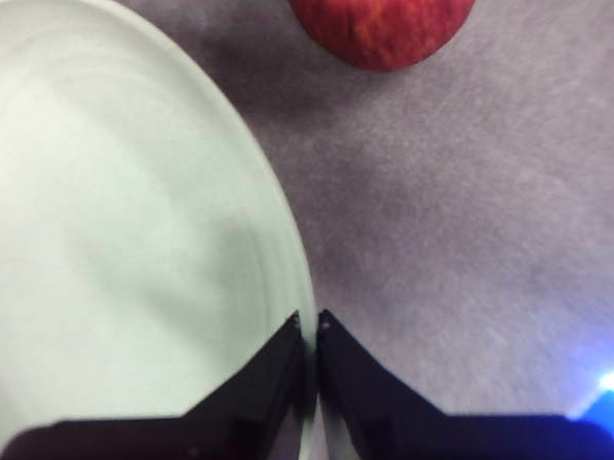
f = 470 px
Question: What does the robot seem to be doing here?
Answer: It seems to be gripping the rim of a plate, perhaps to pick it up or move it.

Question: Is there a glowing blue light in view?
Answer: Yes, there is.

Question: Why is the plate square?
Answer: The plate isn't square; its visible edge is curved, so it looks round.

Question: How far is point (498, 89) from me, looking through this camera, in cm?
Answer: approx. 19.4 cm

